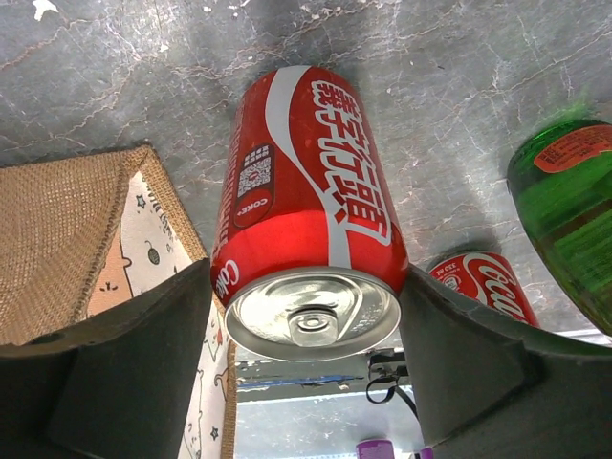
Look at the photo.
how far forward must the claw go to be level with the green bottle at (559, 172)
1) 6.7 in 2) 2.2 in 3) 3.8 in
2) 2.2 in
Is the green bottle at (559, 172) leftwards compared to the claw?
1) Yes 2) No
2) No
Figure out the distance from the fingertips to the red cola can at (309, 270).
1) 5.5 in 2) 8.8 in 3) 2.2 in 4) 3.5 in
3) 2.2 in
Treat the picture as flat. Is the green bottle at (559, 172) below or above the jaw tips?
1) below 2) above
2) above
